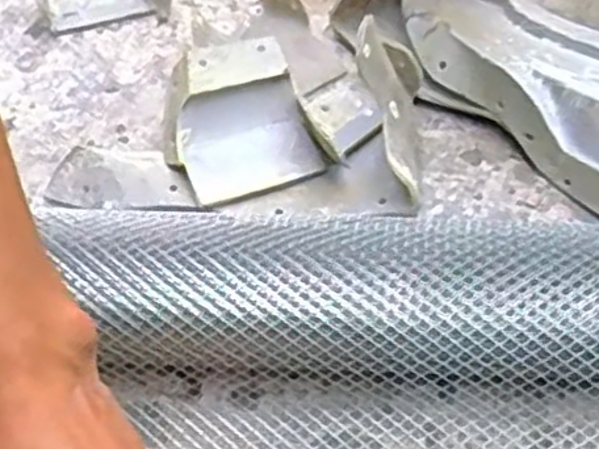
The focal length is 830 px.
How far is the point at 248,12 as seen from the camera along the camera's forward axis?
777mm

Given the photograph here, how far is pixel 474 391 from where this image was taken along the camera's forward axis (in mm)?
479

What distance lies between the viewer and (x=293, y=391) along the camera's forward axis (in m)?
0.50

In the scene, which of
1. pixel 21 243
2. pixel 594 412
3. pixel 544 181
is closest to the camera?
pixel 21 243

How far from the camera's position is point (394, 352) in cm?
47.9

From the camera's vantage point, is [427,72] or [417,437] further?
[427,72]

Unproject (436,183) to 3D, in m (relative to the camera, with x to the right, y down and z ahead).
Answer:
(0.108, -0.032, 0.648)

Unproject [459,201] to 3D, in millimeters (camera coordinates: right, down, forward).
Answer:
(123, -18, 632)

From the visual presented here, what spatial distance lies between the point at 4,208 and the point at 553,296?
0.967 feet

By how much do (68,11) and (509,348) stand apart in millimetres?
540

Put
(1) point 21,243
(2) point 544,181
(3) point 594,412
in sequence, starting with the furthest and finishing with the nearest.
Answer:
(2) point 544,181 → (3) point 594,412 → (1) point 21,243

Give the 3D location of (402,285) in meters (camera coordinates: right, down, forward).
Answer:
(0.060, 0.036, 0.480)

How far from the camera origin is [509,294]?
469 mm

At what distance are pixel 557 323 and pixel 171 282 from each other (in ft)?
0.75

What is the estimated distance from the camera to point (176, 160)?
0.65 metres

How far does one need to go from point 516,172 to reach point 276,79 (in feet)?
0.67

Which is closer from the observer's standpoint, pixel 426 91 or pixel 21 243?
pixel 21 243

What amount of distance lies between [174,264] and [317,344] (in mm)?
99

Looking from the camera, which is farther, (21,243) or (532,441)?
(532,441)

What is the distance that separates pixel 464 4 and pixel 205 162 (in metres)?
0.29

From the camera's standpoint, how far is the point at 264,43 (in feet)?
2.17

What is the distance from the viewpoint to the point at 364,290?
48.2 cm

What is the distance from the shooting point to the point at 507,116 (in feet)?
2.14
